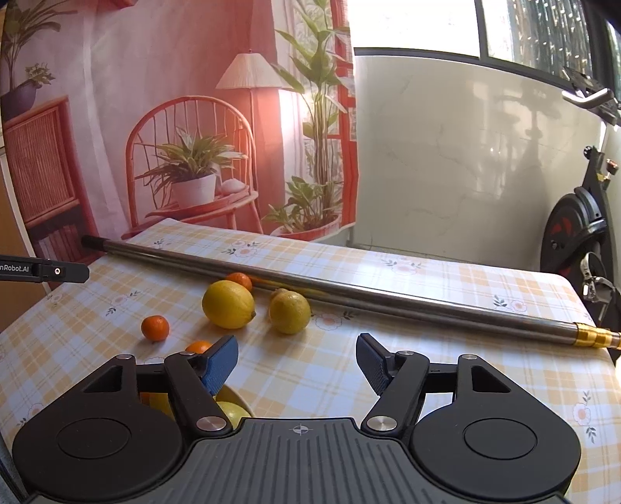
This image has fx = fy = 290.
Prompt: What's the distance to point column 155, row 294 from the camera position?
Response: around 15.8 in

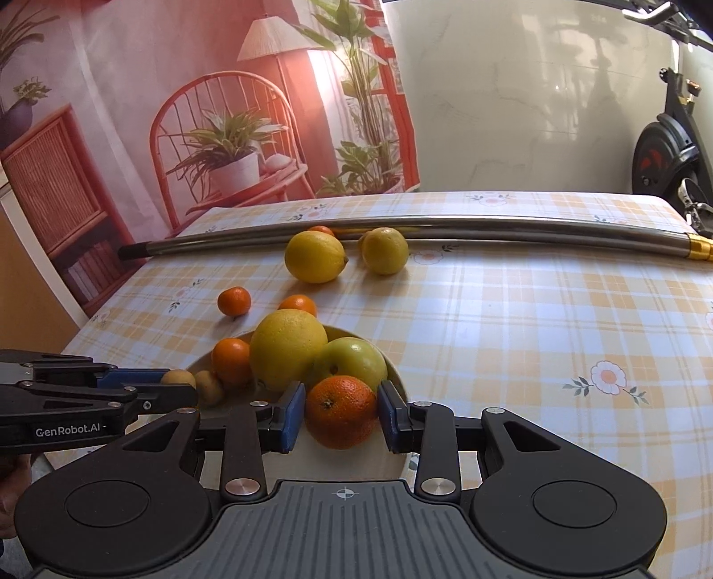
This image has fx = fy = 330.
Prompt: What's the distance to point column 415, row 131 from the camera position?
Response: around 45.2 in

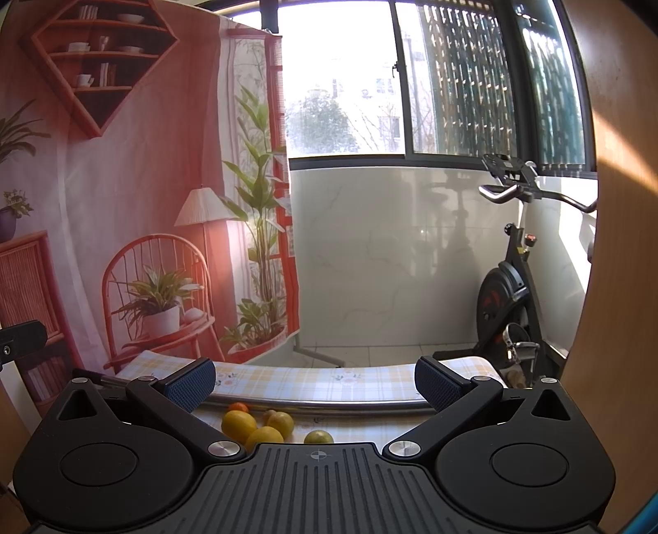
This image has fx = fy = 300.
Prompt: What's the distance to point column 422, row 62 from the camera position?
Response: around 52.5 in

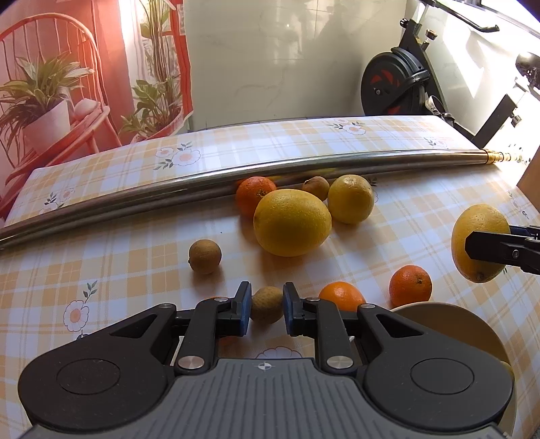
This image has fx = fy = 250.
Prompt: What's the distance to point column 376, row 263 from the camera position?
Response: around 8.3 in

